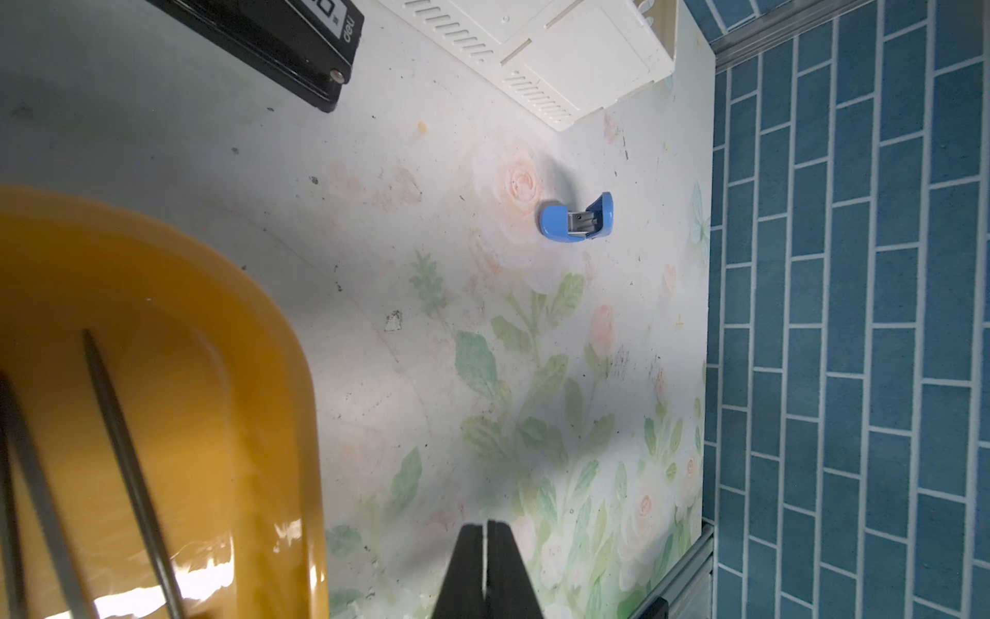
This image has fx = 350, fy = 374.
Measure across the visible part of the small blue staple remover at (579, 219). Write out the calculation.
Physical size ≈ 5.3 cm
Edge pixels: (540, 228), (613, 212)
Size in pixels = √((613 − 540)² + (228 − 212)²) = 75 px
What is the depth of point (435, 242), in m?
0.210
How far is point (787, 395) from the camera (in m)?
0.526
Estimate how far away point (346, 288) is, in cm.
17.6
